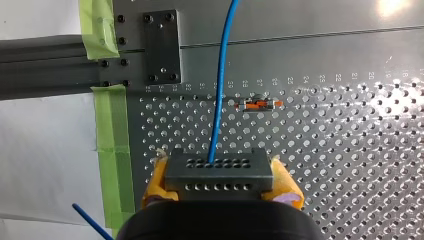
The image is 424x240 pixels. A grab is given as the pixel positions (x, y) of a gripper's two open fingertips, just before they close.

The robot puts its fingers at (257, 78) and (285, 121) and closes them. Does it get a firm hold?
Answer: Yes

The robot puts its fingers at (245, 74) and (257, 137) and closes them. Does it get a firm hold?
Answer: Yes

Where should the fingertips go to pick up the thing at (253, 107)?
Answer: [[259, 87], [260, 122]]

